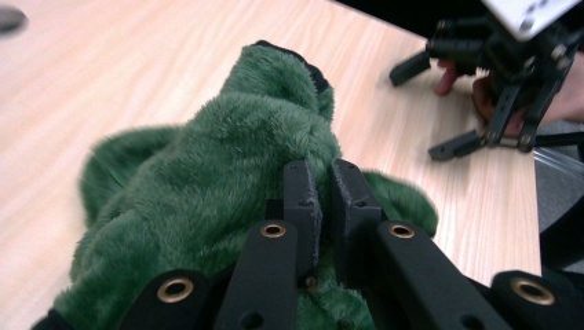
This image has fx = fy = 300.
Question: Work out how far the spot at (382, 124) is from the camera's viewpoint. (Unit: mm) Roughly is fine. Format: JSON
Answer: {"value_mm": 289}

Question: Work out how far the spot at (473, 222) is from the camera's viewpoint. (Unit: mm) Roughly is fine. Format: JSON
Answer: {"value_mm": 246}

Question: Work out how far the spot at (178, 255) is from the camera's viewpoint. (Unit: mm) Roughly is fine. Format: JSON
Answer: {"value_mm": 107}

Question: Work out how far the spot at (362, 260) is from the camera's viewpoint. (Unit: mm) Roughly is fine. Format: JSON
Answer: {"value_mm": 80}

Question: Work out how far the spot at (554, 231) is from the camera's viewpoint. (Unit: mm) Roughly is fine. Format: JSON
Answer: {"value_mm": 419}

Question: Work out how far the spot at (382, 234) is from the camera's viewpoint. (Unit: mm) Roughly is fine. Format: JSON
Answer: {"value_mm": 70}

